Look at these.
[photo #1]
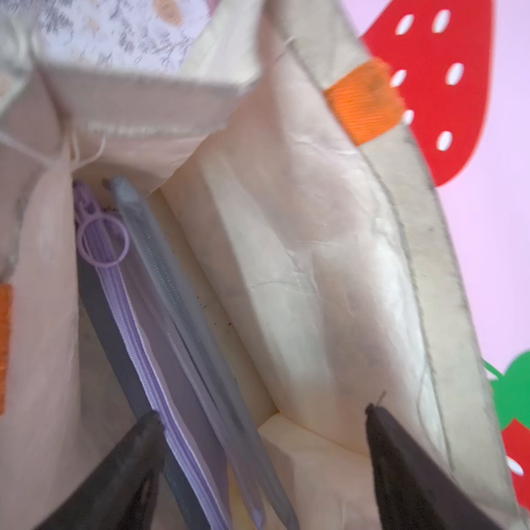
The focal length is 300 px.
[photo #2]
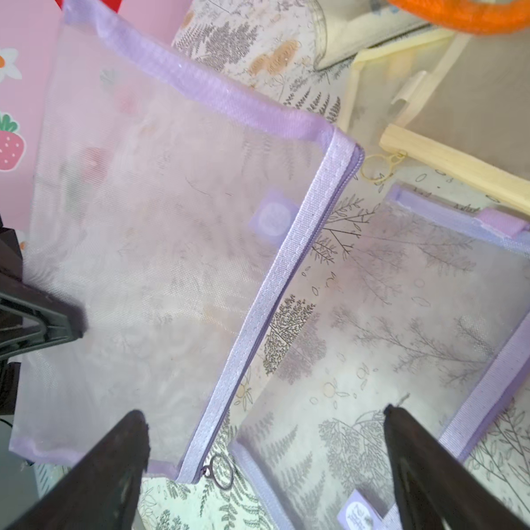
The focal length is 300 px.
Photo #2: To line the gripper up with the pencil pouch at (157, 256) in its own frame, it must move 1.3 in up.
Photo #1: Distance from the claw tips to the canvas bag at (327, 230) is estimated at 6.7 in.
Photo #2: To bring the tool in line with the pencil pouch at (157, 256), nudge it left.
